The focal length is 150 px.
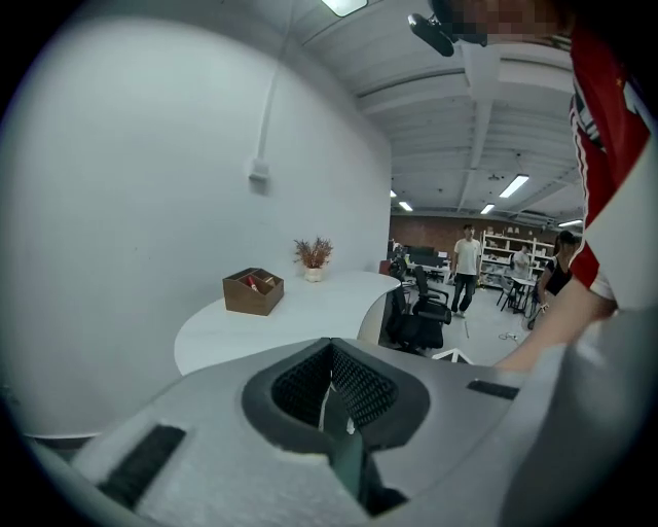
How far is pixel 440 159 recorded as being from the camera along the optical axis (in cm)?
215.4

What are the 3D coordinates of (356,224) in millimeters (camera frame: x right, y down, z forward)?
(280, -377, 1484)

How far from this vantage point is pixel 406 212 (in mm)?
5026

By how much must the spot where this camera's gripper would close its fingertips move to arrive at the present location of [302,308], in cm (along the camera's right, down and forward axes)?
(-10.3, 12.0, 46.5)

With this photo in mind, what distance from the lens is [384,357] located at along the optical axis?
0.262 feet

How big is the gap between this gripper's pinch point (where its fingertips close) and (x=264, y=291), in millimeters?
528

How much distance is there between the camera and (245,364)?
0.071 m

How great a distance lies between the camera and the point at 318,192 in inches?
40.63

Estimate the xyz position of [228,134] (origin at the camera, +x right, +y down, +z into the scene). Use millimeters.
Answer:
(-463, -604, 525)

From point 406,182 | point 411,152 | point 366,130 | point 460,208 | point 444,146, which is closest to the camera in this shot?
point 366,130

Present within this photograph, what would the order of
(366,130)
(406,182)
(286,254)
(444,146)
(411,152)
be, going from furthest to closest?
1. (406,182)
2. (411,152)
3. (444,146)
4. (366,130)
5. (286,254)

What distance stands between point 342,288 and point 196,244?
72.4 centimetres

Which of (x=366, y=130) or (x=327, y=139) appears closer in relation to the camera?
(x=327, y=139)

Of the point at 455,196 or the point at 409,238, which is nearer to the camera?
the point at 455,196

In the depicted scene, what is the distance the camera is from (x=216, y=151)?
511 mm

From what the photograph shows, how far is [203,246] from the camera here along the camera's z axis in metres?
0.557

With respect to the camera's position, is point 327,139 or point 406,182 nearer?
point 327,139

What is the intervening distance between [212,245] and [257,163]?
0.446m

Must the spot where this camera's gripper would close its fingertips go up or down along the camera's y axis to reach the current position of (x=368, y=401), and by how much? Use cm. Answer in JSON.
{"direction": "down", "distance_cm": 2.0}

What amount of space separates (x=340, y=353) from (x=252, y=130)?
0.983 meters

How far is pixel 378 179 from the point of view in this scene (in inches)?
70.03

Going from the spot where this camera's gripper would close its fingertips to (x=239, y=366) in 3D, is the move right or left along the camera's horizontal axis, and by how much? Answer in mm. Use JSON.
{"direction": "left", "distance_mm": 56}

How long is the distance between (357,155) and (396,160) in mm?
1896

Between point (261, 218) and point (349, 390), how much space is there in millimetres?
823

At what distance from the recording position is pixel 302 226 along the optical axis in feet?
3.205

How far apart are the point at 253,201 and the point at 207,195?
0.223 metres

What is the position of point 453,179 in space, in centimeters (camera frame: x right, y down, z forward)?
(291.3, -193.2, 273.3)
